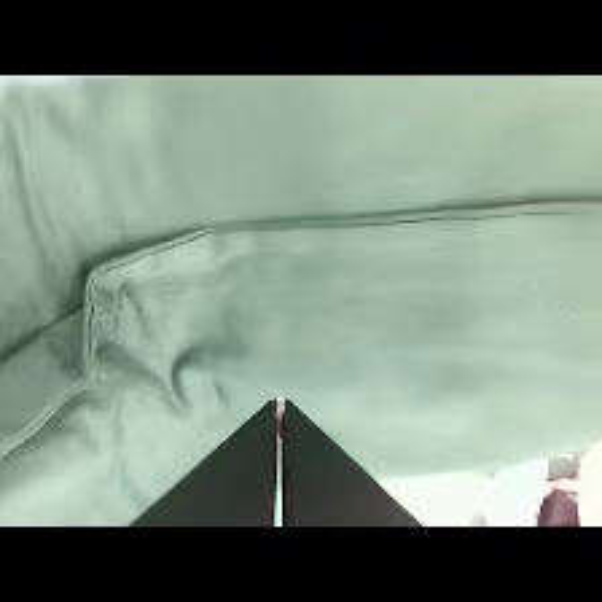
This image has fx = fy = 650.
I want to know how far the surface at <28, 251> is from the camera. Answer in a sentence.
The distance from the camera to the surface at <28, 251> comes out to 261 mm.
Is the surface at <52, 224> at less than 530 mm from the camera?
yes
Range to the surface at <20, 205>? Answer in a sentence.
The distance from the camera to the surface at <20, 205> comes out to 256 mm.
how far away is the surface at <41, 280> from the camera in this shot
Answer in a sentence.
The camera sees the surface at <41, 280> at a depth of 267 mm.
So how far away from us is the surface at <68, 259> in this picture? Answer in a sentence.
The image puts the surface at <68, 259> at a depth of 275 mm.
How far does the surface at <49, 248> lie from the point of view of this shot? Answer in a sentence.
Measured from the camera, the surface at <49, 248> is 268 mm away.
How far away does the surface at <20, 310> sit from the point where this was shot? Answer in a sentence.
The distance from the camera to the surface at <20, 310> comes out to 261 mm.
